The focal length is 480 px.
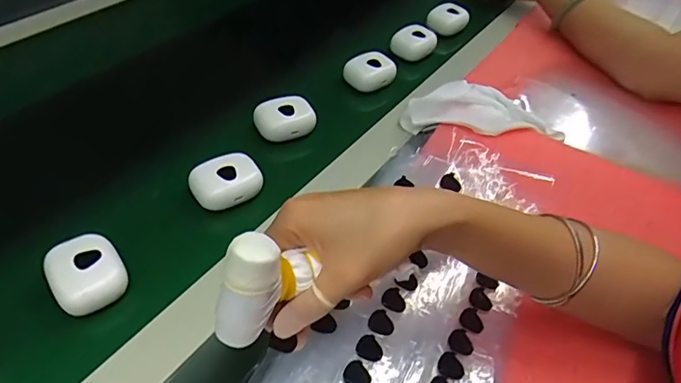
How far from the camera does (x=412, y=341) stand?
0.327m

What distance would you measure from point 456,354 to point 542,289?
2.84 inches

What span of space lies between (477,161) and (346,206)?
0.666ft

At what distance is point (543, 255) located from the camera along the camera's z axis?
28.7 cm

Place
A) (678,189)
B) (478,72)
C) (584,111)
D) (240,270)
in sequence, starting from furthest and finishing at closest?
1. (478,72)
2. (584,111)
3. (678,189)
4. (240,270)

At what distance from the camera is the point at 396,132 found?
1.642 ft

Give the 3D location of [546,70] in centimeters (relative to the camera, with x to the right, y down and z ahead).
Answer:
(25.5, -15.0, 59.9)

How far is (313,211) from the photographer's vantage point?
0.257 m

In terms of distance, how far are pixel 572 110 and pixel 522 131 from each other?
0.118m

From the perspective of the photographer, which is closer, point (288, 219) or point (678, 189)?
point (288, 219)

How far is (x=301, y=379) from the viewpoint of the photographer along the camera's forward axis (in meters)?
0.307

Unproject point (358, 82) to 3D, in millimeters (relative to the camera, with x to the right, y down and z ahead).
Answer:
(20, -121, 539)

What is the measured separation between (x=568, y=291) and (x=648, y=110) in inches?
15.10

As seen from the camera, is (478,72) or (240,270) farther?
(478,72)

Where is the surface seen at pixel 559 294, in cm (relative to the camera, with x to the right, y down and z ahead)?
(13.7, 6.5, 30.3)

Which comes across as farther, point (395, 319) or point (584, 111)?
point (584, 111)

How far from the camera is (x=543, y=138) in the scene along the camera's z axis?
0.482m

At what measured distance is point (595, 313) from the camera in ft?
1.052

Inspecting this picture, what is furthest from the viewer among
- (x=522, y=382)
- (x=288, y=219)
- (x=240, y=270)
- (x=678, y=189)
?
(x=678, y=189)

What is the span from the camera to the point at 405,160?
1.395 ft

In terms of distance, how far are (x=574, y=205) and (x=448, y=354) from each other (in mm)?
217

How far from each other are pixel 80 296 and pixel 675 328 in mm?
379

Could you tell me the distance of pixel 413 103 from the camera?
0.498 metres
